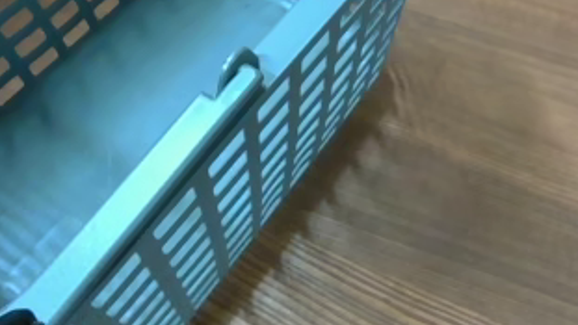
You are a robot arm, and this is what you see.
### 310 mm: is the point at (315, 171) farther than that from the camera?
yes

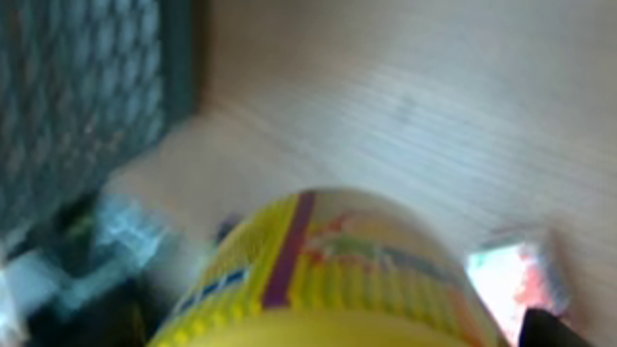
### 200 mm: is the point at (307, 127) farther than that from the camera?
yes

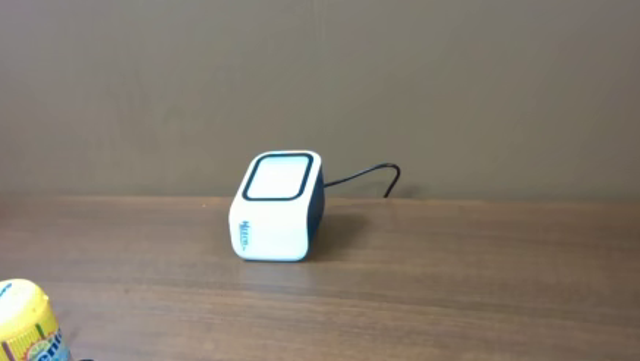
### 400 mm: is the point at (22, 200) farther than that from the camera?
yes

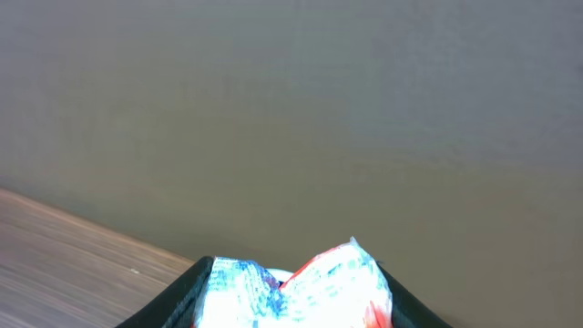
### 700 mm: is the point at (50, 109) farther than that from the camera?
no

